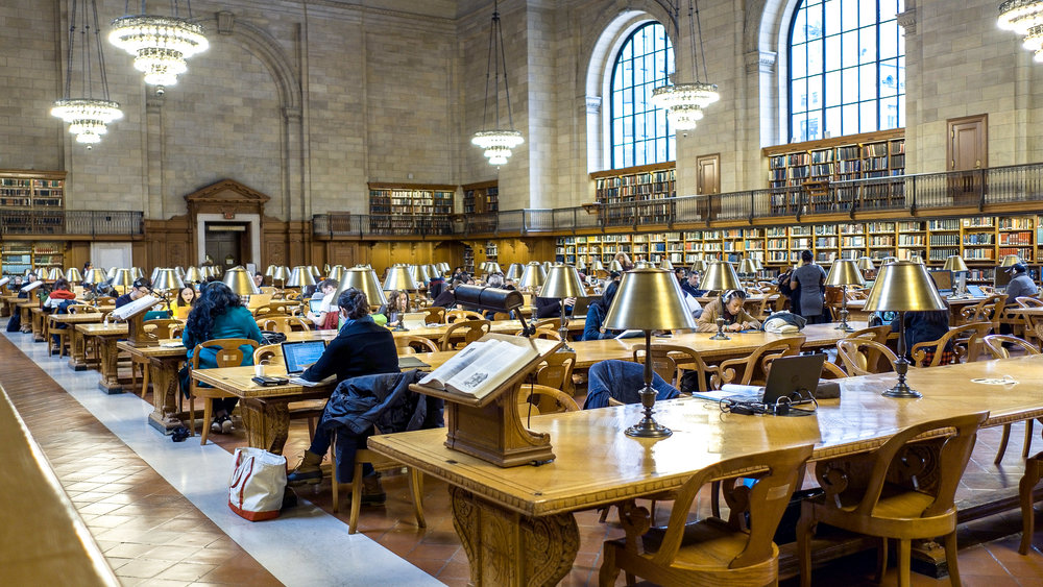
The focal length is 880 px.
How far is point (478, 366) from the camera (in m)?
2.615
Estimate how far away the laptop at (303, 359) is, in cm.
496.5
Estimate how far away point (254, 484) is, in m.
4.223
